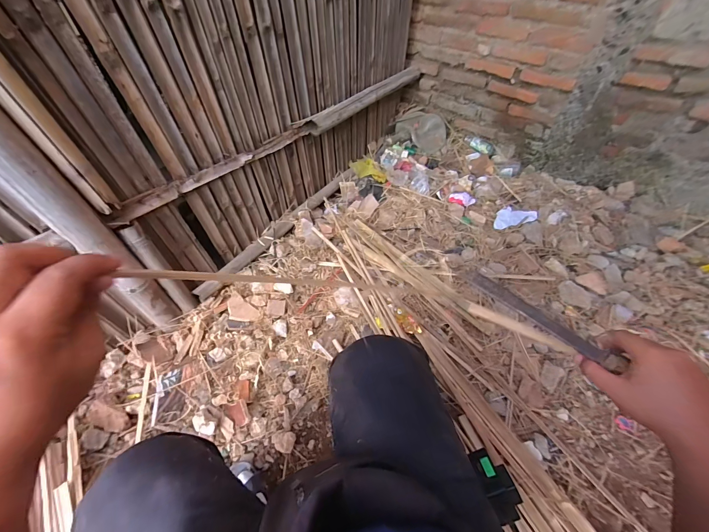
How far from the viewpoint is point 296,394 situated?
834 millimetres

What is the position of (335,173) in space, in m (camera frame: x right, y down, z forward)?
(-0.084, -0.408, 1.361)

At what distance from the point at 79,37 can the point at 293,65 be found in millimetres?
539

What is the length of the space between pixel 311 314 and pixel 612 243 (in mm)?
1124

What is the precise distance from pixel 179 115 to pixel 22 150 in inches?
12.28

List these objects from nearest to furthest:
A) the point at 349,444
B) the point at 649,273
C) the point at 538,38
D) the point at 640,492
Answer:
the point at 349,444, the point at 640,492, the point at 649,273, the point at 538,38

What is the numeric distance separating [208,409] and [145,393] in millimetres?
154

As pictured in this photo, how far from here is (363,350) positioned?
498 millimetres

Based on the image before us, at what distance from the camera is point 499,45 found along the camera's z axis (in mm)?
1281

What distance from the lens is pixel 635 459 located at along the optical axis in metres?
0.750

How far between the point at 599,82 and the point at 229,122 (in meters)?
1.349

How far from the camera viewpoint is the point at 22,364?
17.3 centimetres

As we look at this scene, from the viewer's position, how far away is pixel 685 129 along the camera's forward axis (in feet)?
3.835

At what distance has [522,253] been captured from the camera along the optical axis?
1121 millimetres

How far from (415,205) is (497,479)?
99.0 cm

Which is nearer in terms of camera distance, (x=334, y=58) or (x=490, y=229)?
(x=334, y=58)

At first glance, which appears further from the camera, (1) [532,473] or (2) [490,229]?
(2) [490,229]

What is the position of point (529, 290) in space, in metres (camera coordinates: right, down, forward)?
(0.568, 0.081, 0.993)

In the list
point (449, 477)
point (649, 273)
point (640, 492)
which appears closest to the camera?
point (449, 477)

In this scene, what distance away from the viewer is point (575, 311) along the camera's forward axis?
0.972m

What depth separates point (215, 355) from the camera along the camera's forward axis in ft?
2.850

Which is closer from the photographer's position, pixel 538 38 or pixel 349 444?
pixel 349 444

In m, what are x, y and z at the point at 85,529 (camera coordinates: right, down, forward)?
(-0.329, 0.322, 0.375)
